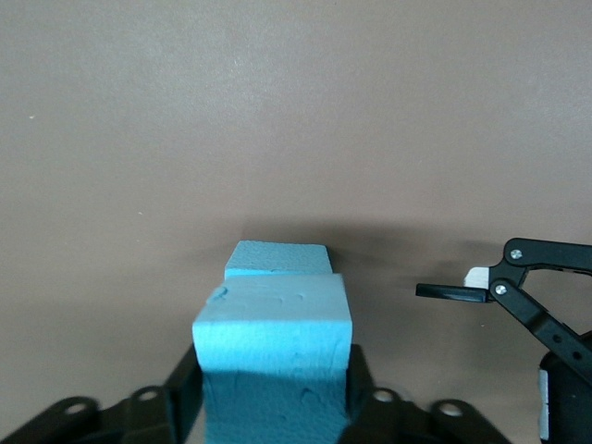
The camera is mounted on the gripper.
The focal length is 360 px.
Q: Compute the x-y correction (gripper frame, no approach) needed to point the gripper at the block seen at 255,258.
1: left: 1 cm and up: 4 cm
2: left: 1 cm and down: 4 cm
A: 1
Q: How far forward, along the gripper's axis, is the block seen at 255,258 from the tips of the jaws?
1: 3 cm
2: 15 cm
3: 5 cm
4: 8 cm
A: 3
